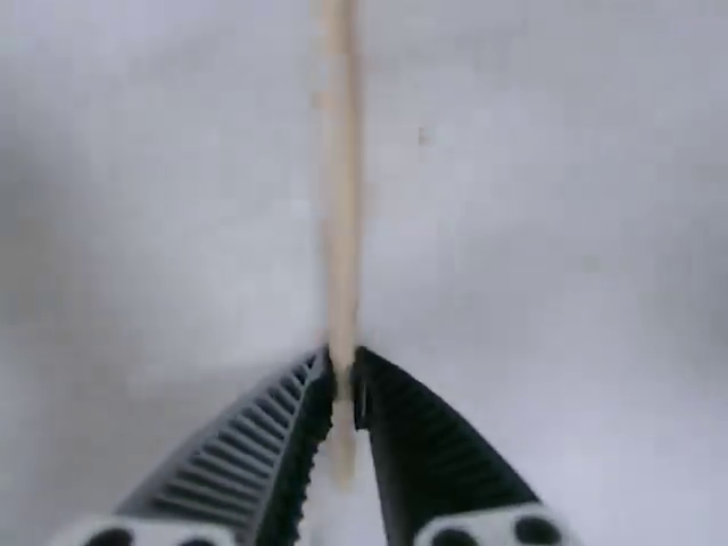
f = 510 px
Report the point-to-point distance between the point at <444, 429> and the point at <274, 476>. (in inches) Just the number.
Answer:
1.3
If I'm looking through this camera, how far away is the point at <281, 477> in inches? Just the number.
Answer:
3.5
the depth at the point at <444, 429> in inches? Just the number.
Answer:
3.9
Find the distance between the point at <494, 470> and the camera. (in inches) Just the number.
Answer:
3.5
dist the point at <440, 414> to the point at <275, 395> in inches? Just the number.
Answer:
1.4
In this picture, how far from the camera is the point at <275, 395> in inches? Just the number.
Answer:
4.3
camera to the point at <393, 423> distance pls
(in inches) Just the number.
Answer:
4.0
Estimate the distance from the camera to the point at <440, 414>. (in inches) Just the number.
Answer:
4.1
